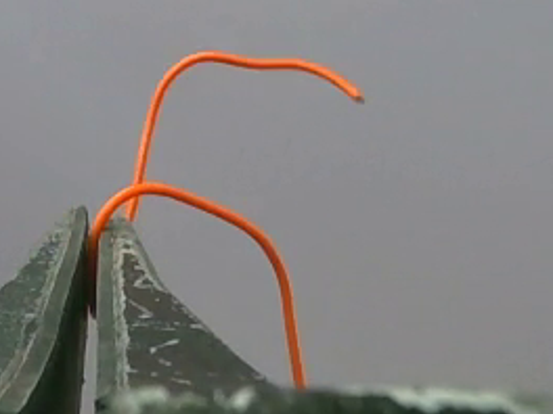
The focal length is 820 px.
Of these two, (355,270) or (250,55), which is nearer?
(250,55)

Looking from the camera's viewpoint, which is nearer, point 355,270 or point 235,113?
point 235,113

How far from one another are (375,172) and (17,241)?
0.986 ft

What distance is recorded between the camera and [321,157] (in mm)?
680

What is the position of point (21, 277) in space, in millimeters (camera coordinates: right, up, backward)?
(-34, -10, -107)

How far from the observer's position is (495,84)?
67.3cm

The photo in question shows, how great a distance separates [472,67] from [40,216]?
36.2 cm

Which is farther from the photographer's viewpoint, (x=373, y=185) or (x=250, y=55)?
(x=373, y=185)

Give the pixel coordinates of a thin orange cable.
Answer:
(246,224)

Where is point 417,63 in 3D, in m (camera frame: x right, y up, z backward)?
(0.107, 0.112, -0.656)

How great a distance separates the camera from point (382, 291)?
0.741m

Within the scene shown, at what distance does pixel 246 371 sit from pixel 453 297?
2.256ft

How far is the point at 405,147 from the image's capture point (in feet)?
2.253

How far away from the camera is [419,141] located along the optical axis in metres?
0.686

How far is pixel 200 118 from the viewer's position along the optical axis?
650 mm

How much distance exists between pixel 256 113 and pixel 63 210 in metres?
0.176

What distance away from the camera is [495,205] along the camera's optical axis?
0.721 meters

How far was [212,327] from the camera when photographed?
2.386 feet
